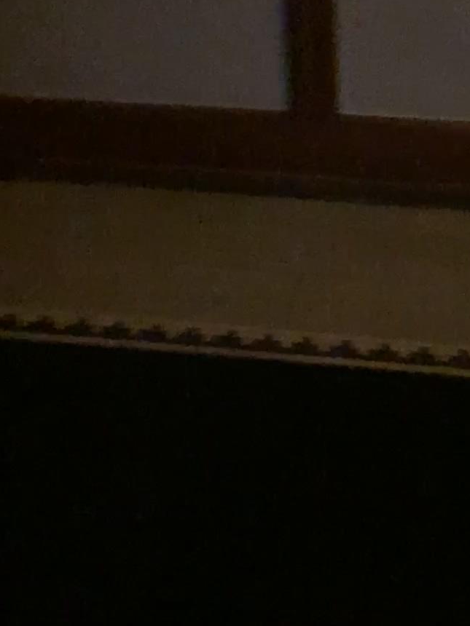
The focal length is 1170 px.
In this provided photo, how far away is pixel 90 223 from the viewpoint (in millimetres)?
2795

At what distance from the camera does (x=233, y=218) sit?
2.78 m

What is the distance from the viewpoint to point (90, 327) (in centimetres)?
246

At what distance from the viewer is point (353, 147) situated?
2738 millimetres

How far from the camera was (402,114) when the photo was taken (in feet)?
8.76

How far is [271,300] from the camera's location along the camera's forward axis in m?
2.49

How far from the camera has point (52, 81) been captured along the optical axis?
9.39ft

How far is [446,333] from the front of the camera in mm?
2356
